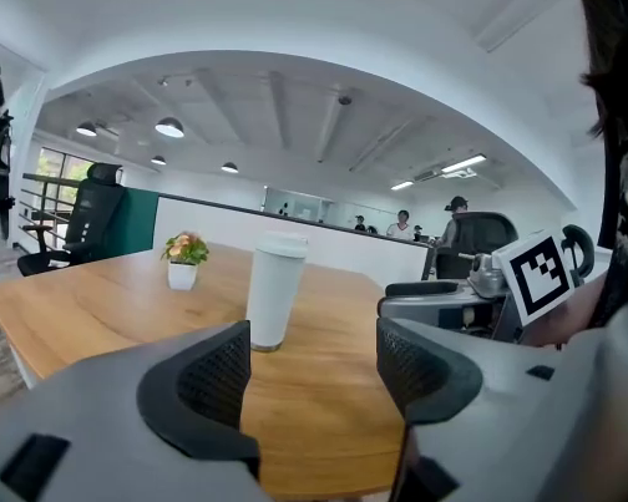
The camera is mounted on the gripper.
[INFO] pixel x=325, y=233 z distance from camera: 110.9 cm
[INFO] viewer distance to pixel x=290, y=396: 22.0 cm
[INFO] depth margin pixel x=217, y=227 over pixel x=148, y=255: 49.4 cm
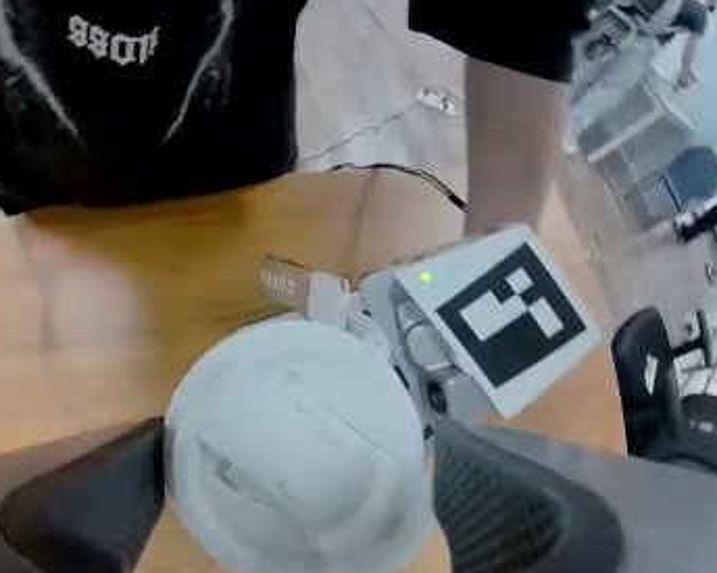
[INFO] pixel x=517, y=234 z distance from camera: 14.6 cm
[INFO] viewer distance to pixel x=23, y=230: 20.3 cm
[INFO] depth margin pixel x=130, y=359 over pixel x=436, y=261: 7.2 cm
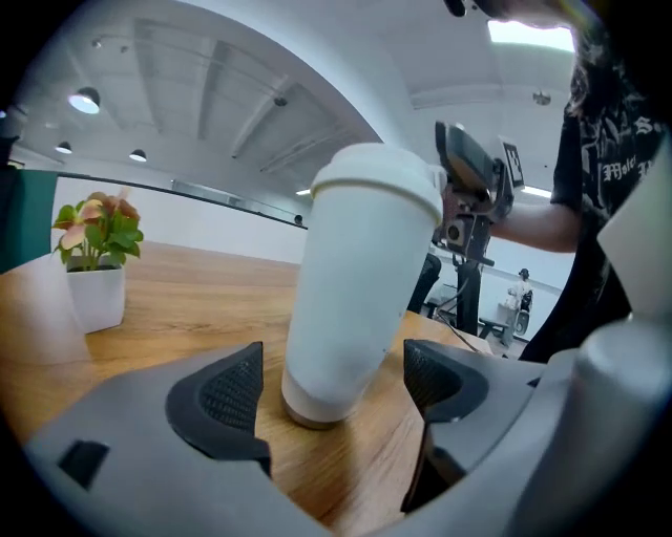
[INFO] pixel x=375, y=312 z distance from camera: 7.8 cm
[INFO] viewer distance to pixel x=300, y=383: 9.0 cm
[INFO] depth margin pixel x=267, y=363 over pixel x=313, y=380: 6.4 cm
